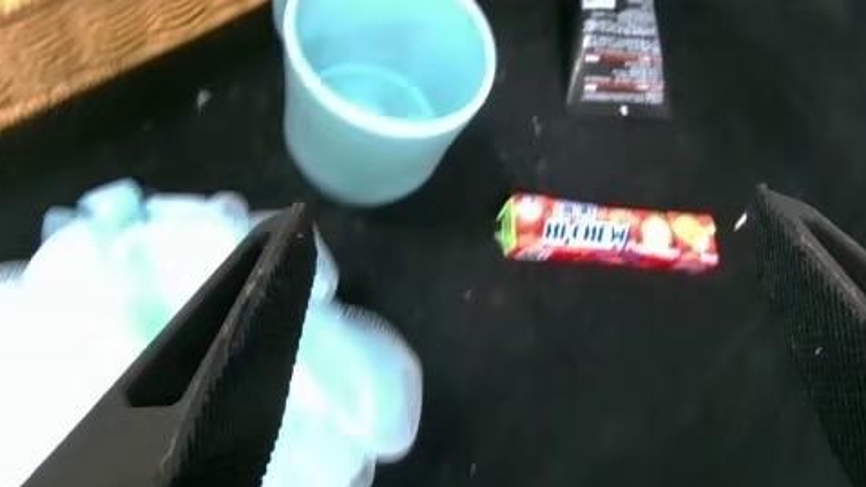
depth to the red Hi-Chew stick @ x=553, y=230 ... 11.8 in
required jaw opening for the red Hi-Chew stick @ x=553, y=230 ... 1.1 in
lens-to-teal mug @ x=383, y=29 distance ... 10.1 in
